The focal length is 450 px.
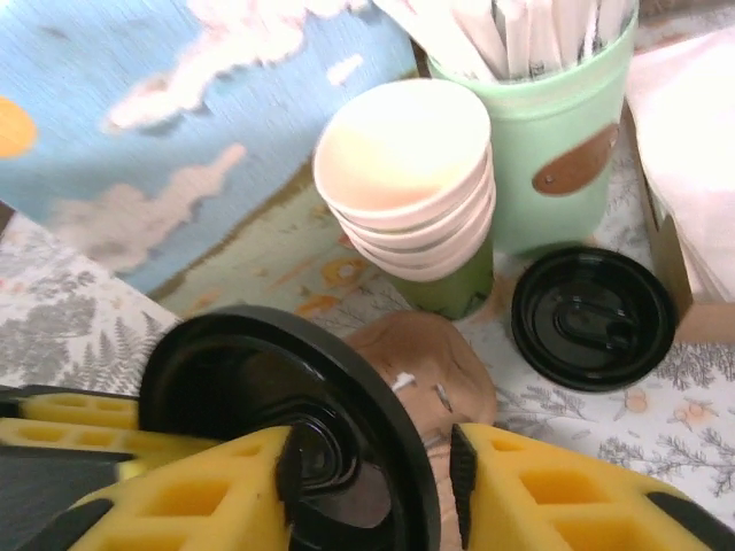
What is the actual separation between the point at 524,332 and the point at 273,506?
0.229m

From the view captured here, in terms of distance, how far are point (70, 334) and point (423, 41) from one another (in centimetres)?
44.9

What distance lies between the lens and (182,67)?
0.616 feet

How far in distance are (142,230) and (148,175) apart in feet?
0.114

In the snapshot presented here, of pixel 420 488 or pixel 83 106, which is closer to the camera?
pixel 420 488

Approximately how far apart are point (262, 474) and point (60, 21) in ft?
0.580

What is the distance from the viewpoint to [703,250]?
0.821ft

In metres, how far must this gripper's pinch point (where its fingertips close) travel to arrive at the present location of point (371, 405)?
0.008

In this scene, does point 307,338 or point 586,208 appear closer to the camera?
point 307,338

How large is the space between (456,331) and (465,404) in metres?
0.045

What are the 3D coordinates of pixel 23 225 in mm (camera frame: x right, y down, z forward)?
(-467, -67, 596)

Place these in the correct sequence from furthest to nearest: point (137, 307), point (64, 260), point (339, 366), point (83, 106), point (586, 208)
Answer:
point (64, 260) > point (137, 307) > point (586, 208) > point (83, 106) > point (339, 366)

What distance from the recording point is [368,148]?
0.809 feet

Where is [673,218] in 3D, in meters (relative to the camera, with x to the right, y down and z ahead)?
(0.175, -0.033, 0.257)

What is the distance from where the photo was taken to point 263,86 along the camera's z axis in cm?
21.2

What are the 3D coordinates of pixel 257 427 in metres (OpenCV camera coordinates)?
(-0.033, 0.044, 0.130)

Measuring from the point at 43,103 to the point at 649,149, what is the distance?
339 millimetres

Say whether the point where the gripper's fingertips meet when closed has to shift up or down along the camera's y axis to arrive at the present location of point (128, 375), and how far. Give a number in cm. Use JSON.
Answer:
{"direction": "down", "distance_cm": 5.6}

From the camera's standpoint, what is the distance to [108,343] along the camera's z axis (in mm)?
435

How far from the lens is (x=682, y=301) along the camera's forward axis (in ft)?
0.809

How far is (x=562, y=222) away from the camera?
0.299 metres

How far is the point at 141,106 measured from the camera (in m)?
0.191

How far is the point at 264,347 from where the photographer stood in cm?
10.1

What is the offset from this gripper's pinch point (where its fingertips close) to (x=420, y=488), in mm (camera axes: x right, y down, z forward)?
(10, 10, 2)

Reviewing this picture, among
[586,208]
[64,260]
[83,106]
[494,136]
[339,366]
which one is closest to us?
[339,366]

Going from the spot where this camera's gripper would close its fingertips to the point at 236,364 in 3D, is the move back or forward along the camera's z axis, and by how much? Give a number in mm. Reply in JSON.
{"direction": "forward", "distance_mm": 27}

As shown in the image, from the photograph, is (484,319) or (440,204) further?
(484,319)
